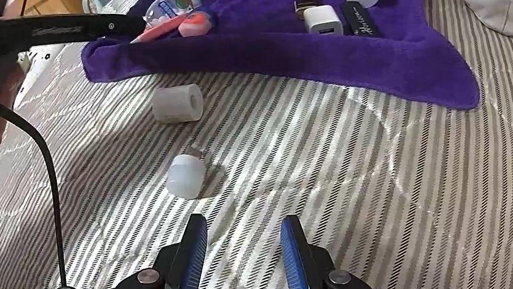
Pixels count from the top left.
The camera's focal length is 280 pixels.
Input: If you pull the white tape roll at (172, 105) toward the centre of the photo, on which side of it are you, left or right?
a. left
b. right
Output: b.
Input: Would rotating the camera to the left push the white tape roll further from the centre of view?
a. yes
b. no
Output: b.
